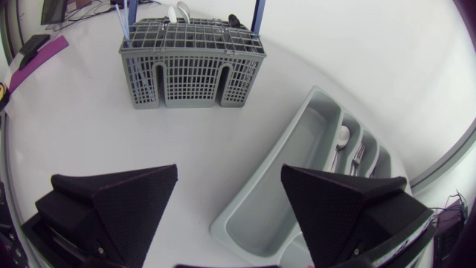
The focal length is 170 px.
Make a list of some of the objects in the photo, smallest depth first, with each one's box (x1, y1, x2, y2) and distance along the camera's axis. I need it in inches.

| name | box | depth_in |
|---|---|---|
| gray cutlery tray | [210, 86, 402, 266] | 7.8 |
| gray dishwasher cutlery basket | [119, 17, 266, 109] | 8.9 |
| silver spoon | [176, 1, 190, 24] | 9.6 |
| silver fork | [350, 143, 365, 176] | 12.2 |
| silver spoon | [330, 125, 350, 173] | 12.4 |

